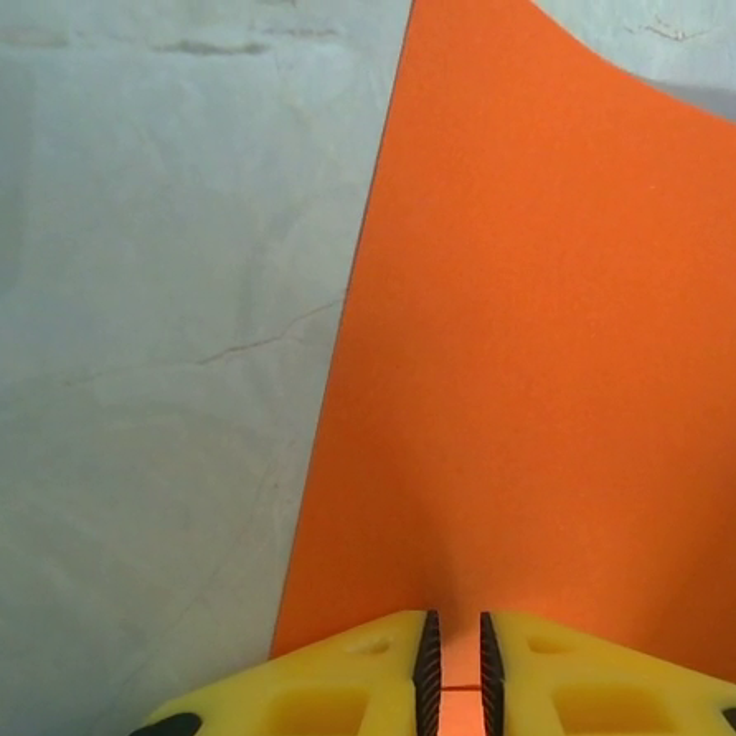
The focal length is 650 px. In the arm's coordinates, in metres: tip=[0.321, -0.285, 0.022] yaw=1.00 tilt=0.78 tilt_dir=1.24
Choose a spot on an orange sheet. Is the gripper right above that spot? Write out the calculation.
Orange sheet: pixel (596, 292)
Where the gripper would land: (452, 639)
Gap right in the picture ≈ 0.028 m
Gap up in the picture ≈ 0.047 m
Picture right, in the arm's axes = (cos(yaw), sin(yaw)) = (cos(1.00), sin(1.00)) = (0.540, 0.841)
Picture up, in the arm's axes = (-sin(yaw), cos(yaw)) = (-0.841, 0.540)
Move = gap right × picture right + gap up × picture up = 0.028 × (0.540, 0.841) + 0.047 × (-0.841, 0.540) = (-0.024, 0.049) m
Goal = tip + move = (0.321, -0.285) + (-0.024, 0.049) = (0.297, -0.236) m
Length of the move = √((-0.024)² + 0.049²) = 0.055 m
Lined up (within 0.02 m)? 0.055 ≥ 0.02, so no
